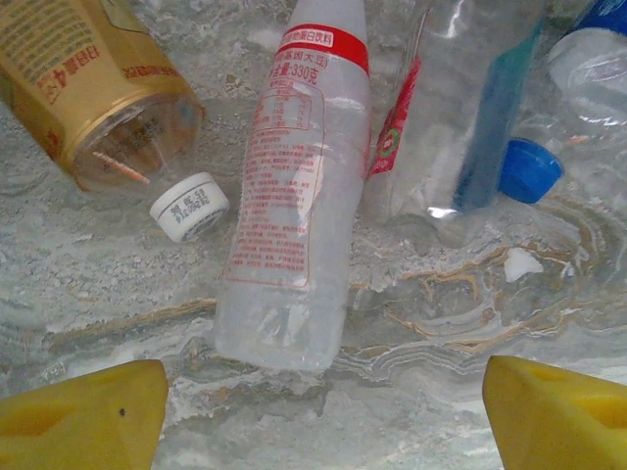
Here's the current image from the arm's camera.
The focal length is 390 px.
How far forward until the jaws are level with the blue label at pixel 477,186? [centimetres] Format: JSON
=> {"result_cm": 9.0}
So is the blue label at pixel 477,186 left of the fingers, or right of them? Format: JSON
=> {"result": "right"}
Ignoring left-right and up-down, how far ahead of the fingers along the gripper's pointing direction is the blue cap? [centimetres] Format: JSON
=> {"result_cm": 10.6}
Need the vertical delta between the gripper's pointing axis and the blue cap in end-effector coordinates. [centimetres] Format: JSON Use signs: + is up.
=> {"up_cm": 2.3}
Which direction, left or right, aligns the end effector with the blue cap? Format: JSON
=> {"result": "right"}
